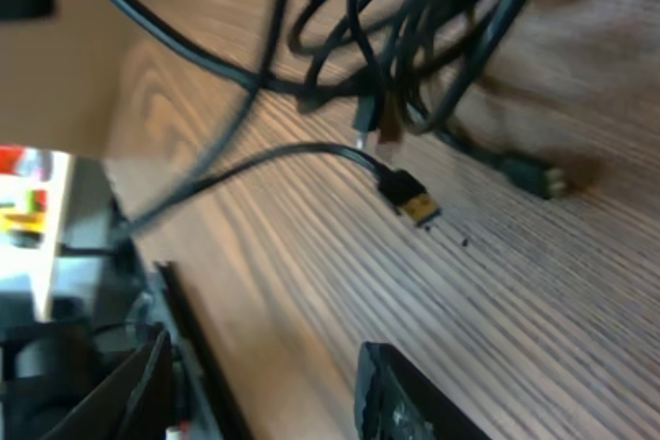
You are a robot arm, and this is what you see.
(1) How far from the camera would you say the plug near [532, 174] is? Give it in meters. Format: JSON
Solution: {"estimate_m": 0.204}
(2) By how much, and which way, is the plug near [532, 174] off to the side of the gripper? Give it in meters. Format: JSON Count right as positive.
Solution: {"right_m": 0.100}
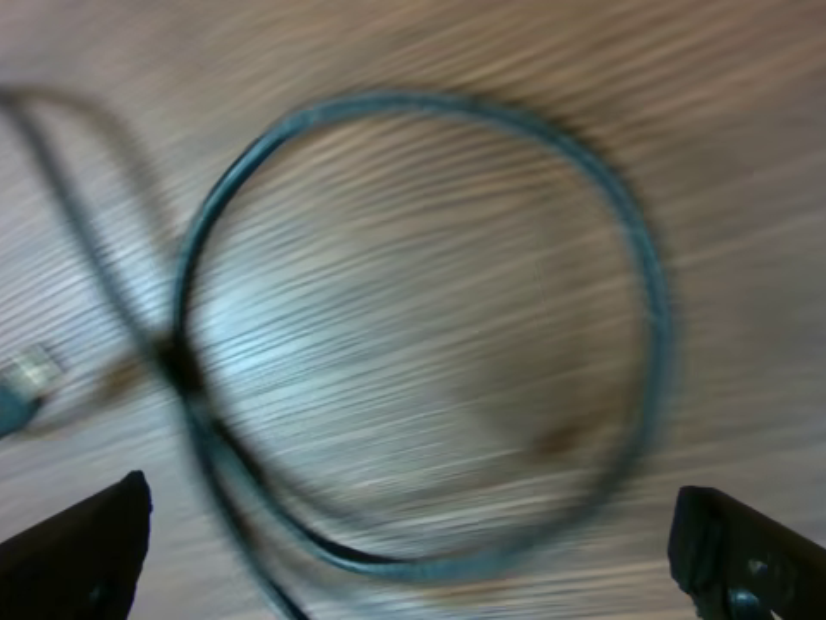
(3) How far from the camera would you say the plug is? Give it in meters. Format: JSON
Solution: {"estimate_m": 0.193}
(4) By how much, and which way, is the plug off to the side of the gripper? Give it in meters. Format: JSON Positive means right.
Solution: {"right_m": -0.136}
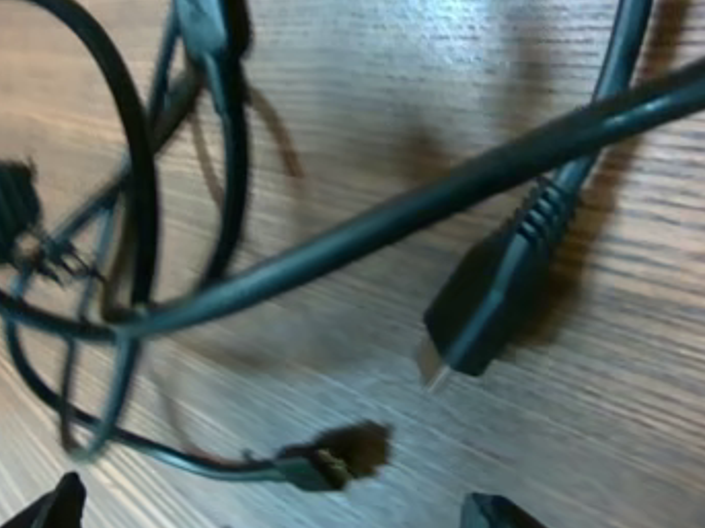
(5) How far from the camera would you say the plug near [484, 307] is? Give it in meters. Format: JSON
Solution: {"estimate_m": 0.138}
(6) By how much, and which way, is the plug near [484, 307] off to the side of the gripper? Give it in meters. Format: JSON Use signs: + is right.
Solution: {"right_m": 0.042}
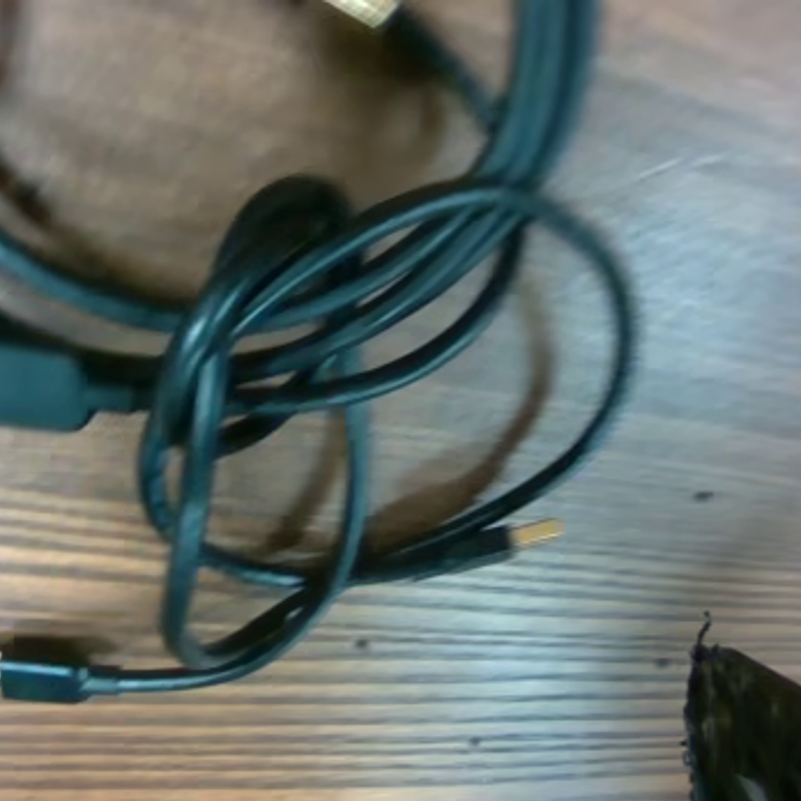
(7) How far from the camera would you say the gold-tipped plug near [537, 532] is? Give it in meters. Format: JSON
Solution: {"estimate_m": 0.215}
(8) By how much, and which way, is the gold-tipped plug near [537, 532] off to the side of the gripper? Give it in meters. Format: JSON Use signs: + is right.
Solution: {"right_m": 0.056}
